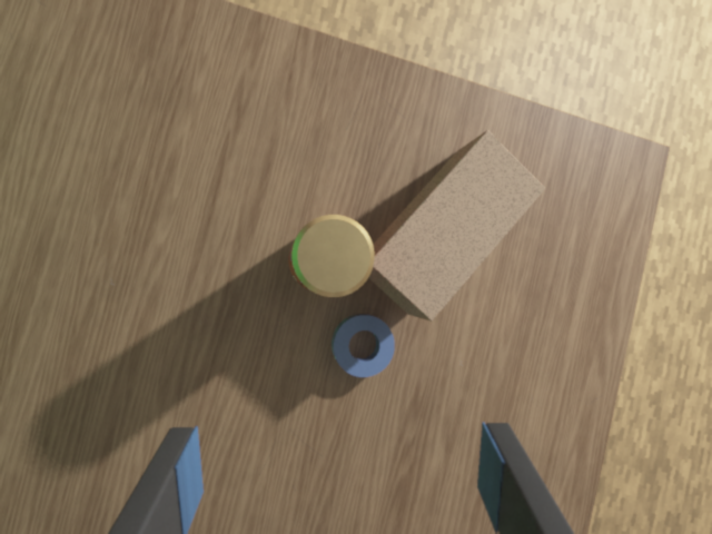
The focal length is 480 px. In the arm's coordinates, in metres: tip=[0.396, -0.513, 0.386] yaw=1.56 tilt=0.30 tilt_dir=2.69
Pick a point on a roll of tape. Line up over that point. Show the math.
Roll of tape: at (367, 363)
Spot straight below the gripper: (295, 325)
Error right in the picture ≈ 0.071 m
Error up in the picture ≈ -0.038 m
Picture right, in the arm's axes = (cos(yaw), sin(yaw)) = (cos(1.56), sin(1.56)) = (0.011, 1.000)
Picture up, in the arm's axes = (-sin(yaw), cos(yaw)) = (-1.000, 0.011)
Move = error right × picture right + error up × picture up = 0.071 × (0.011, 1.000) + (-0.038) × (-1.000, 0.011) = (0.039, 0.071) m
Goal = tip + move = (0.396, -0.513) + (0.039, 0.071) = (0.435, -0.442) m
Distance to move = √(0.039² + 0.071²) = 0.081 m
Already lined up (within 0.02 m)? 0.081 ≥ 0.02, so no
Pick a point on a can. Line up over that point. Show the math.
Can: at (332, 256)
Spot straight below the gripper: (295, 325)
Error right in the picture ≈ 0.024 m
Error up in the picture ≈ 0.066 m
Picture right, in the arm's axes = (cos(yaw), sin(yaw)) = (cos(1.56), sin(1.56)) = (0.011, 1.000)
Picture up, in the arm's axes = (-sin(yaw), cos(yaw)) = (-1.000, 0.011)
Move = error right × picture right + error up × picture up = 0.024 × (0.011, 1.000) + 0.066 × (-1.000, 0.011) = (-0.066, 0.025) m
Goal = tip + move = (0.396, -0.513) + (-0.066, 0.025) = (0.330, -0.488) m
Distance to move = √((-0.066)² + 0.025²) = 0.071 m
Already lined up (within 0.02 m)? 0.071 ≥ 0.02, so no
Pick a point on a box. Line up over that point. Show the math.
Box: at (452, 226)
Spot straight below the gripper: (295, 325)
Error right in the picture ≈ 0.140 m
Error up in the picture ≈ 0.096 m
Picture right, in the arm's axes = (cos(yaw), sin(yaw)) = (cos(1.56), sin(1.56)) = (0.011, 1.000)
Picture up, in the arm's axes = (-sin(yaw), cos(yaw)) = (-1.000, 0.011)
Move = error right × picture right + error up × picture up = 0.140 × (0.011, 1.000) + 0.096 × (-1.000, 0.011) = (-0.094, 0.141) m
Goal = tip + move = (0.396, -0.513) + (-0.094, 0.141) = (0.302, -0.372) m
Distance to move = √((-0.094)² + 0.141²) = 0.169 m
Already lined up (within 0.02 m)? 0.169 ≥ 0.02, so no
